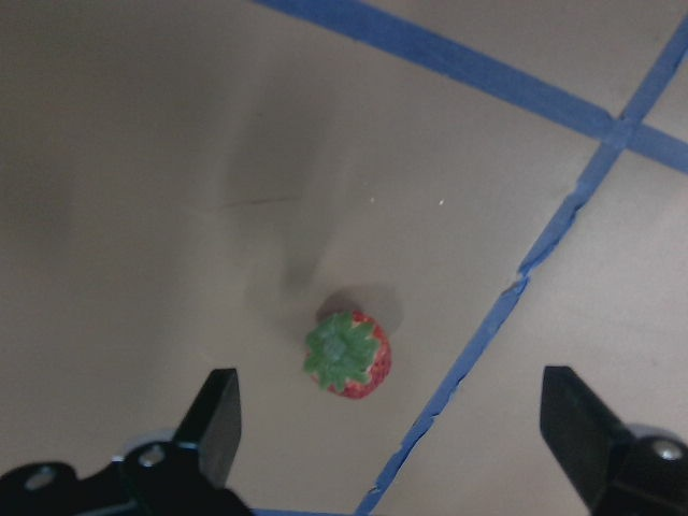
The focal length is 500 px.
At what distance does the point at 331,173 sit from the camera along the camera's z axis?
16.2 cm

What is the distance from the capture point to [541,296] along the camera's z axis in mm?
208

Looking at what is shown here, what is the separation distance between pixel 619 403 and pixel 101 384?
9.71 inches

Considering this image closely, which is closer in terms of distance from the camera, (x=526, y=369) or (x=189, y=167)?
(x=189, y=167)

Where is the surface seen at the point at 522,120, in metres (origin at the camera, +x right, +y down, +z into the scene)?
(0.055, -0.044, 0.162)

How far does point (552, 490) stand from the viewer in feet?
0.986

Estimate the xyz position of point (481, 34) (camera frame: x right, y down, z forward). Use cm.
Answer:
(3.7, -6.4, 14.5)

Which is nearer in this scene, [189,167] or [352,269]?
[189,167]

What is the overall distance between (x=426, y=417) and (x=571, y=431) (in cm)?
12.4

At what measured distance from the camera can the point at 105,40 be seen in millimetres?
131

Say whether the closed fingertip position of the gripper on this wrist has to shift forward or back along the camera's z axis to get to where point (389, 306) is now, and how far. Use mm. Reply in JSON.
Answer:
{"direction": "forward", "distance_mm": 39}

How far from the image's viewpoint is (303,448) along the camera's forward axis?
238 millimetres

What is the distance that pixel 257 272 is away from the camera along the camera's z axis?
178 millimetres

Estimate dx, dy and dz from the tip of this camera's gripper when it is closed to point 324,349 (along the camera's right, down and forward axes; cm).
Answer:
(-2.1, -0.6, 1.5)

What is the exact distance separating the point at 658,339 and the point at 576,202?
0.329 feet

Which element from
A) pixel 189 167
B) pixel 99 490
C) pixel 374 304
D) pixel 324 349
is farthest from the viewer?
pixel 374 304

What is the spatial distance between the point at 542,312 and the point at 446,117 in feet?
0.331

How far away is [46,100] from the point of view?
0.136 metres

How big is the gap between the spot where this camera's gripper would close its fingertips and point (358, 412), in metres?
0.078

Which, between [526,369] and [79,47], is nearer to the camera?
[79,47]

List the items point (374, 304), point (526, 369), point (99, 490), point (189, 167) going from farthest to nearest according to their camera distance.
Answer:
point (526, 369)
point (374, 304)
point (189, 167)
point (99, 490)

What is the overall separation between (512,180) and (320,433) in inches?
5.62

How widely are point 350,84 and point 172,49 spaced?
0.163 ft

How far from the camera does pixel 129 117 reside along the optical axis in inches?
5.61

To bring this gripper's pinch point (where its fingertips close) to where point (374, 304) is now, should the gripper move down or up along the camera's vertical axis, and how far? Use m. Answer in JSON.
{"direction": "up", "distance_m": 0.020}

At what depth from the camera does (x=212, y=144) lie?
0.494 ft

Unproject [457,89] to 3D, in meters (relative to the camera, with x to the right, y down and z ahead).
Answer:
(0.032, -0.051, 0.153)
